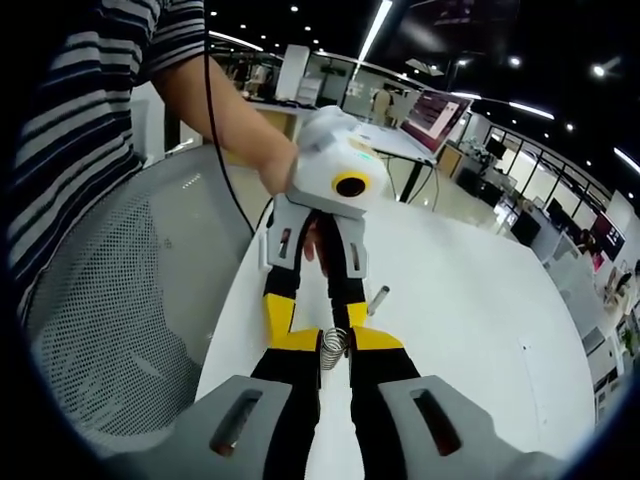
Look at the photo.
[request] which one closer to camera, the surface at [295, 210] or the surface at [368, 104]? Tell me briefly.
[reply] The surface at [295, 210] is closer to the camera.
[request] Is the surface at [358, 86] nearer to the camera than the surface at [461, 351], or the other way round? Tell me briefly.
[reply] The surface at [461, 351].
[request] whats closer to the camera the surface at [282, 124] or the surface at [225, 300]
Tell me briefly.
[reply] The surface at [225, 300], by the look of it.
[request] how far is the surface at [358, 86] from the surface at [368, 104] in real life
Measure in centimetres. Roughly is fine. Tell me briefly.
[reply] My estimate is 57 cm.
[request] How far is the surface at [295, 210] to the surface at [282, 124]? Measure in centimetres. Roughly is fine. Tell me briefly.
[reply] Around 209 cm, point to point.
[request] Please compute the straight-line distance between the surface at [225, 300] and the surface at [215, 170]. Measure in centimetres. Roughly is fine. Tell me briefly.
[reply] Roughly 19 cm.
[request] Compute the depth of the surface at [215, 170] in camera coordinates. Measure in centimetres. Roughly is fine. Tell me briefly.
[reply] Roughly 27 cm.
